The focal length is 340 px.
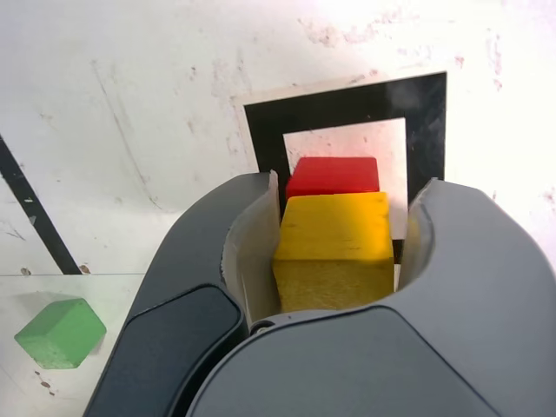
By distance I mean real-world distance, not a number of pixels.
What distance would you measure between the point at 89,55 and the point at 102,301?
0.200 m

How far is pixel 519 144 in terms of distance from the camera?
0.158 metres

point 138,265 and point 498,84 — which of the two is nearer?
point 498,84

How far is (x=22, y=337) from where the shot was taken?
267mm

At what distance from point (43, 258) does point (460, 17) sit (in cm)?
32.4

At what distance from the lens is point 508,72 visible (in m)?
0.146

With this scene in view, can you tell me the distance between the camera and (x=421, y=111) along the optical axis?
0.161 meters

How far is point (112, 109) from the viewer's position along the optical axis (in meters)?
0.196

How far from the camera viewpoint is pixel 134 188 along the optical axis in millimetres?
220

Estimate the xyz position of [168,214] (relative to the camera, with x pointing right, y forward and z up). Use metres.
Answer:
(-0.071, 0.224, -0.003)

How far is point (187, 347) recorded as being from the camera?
6.4 centimetres

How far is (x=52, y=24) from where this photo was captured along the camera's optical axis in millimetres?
179

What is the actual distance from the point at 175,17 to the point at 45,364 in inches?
11.36

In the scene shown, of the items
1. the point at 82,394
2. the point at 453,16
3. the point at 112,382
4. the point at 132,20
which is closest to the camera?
the point at 112,382

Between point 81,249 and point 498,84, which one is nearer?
point 498,84

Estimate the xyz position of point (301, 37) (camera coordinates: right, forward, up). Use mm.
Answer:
(12, 156, 79)

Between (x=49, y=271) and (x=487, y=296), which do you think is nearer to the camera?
(x=487, y=296)

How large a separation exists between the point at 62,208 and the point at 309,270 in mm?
212

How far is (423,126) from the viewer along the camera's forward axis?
0.164 metres

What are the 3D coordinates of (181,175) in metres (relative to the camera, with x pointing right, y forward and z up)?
(-0.058, 0.208, 0.020)

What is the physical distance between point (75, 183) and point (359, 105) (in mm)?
191

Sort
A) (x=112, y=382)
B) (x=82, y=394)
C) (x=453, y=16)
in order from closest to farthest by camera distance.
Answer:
(x=112, y=382), (x=453, y=16), (x=82, y=394)

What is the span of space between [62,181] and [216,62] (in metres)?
0.143
